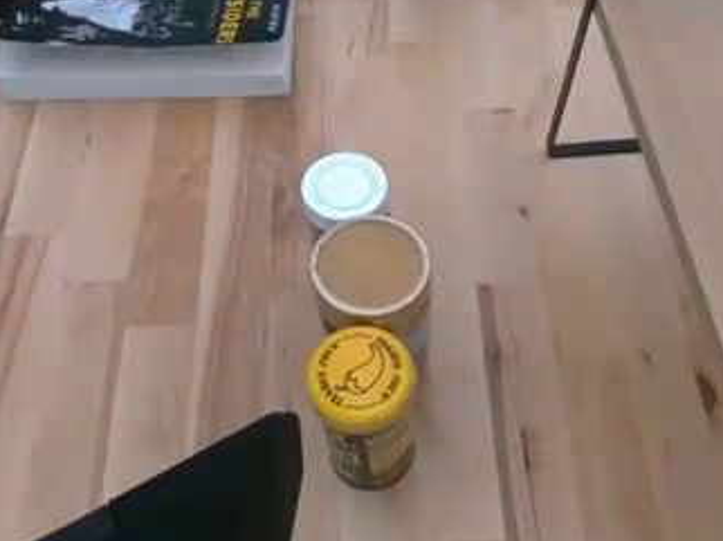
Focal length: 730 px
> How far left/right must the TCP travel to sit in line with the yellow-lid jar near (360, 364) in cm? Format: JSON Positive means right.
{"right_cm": -5.9}
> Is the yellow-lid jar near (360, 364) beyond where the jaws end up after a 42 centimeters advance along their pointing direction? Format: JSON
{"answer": false}
